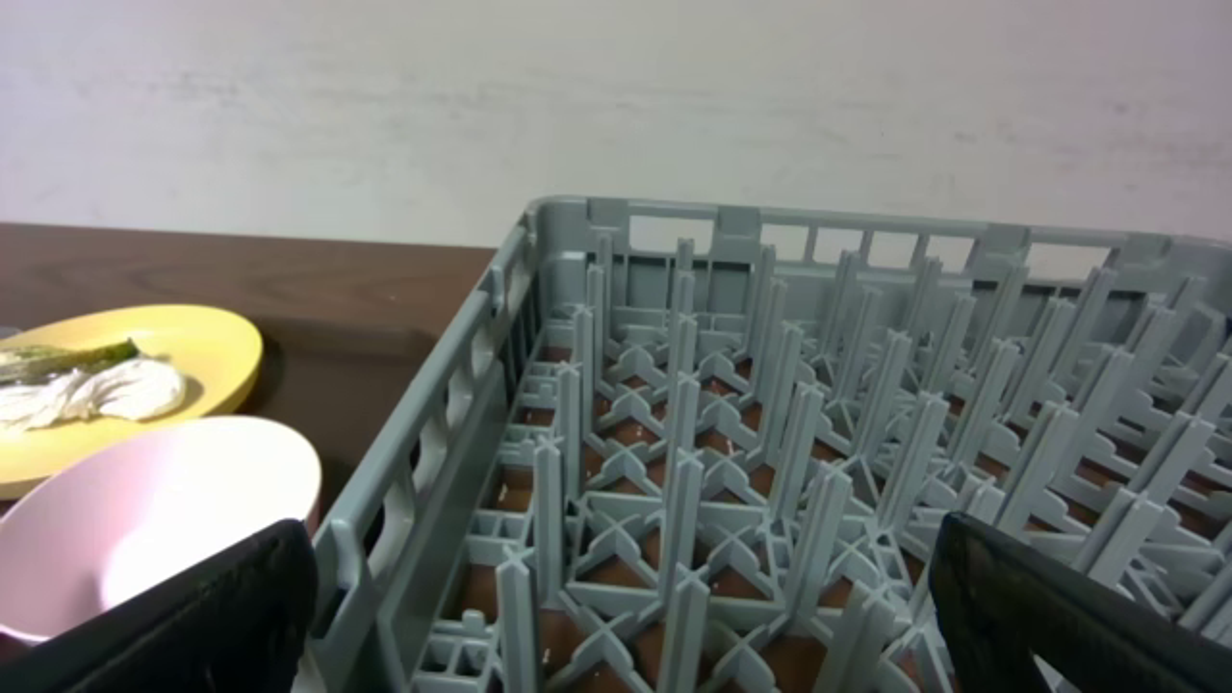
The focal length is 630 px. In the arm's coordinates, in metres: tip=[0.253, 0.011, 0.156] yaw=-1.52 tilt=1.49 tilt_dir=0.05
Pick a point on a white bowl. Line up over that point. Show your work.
White bowl: at (135, 511)
Going straight down, the gripper lands: below the image
Gap right in the image ≈ -0.216 m
Gap up in the image ≈ 0.142 m
Image right, in the arm's axes = (cos(yaw), sin(yaw)) = (cos(-1.52), sin(-1.52)) = (0.051, -0.999)
Image up, in the arm's axes = (-sin(yaw), cos(yaw)) = (0.999, 0.051)
Move = gap right · image right + gap up · image up = -0.216 · (0.051, -0.999) + 0.142 · (0.999, 0.051) = (0.131, 0.223) m
Goal = tip + move = (0.253, 0.011) + (0.131, 0.223) = (0.384, 0.234) m
Distance to move = √(0.131² + 0.223²) = 0.259 m
Lined up before the move (within 0.02 m)? 0.259 ≥ 0.02, so no
